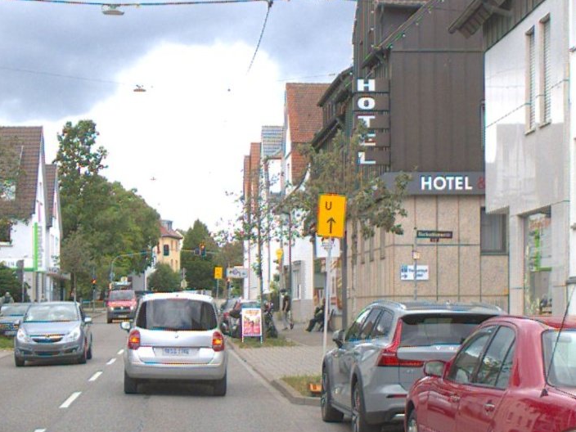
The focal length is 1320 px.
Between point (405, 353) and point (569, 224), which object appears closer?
point (405, 353)

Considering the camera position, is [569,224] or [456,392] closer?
[456,392]

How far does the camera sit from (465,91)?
39350mm

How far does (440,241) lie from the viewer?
3713 centimetres

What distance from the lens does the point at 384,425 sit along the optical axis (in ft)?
43.9

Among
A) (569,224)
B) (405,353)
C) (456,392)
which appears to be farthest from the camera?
(569,224)

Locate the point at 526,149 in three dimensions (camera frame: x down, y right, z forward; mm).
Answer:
(-1160, 4372, 24748)

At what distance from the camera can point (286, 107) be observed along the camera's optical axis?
73662 millimetres

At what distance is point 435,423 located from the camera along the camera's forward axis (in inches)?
417

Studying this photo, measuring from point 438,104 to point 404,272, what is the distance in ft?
15.8

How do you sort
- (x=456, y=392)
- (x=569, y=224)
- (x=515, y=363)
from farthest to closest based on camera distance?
(x=569, y=224) > (x=456, y=392) > (x=515, y=363)

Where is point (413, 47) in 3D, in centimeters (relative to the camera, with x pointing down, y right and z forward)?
(-467, 365, 3929)

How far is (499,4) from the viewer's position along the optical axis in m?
25.5

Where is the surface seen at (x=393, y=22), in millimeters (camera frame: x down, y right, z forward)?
(-5768, 3299, 42149)

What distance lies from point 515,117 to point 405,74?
13975 mm

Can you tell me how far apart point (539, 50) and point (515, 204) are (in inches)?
122

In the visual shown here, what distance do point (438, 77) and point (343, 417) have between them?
23960 mm

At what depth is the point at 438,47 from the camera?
39354mm

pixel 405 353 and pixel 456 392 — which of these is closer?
pixel 456 392

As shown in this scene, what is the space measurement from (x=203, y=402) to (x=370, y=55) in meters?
25.3

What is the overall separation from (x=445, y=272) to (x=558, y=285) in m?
16.5

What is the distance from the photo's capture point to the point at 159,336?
20.1 metres

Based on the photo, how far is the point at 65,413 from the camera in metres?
17.6
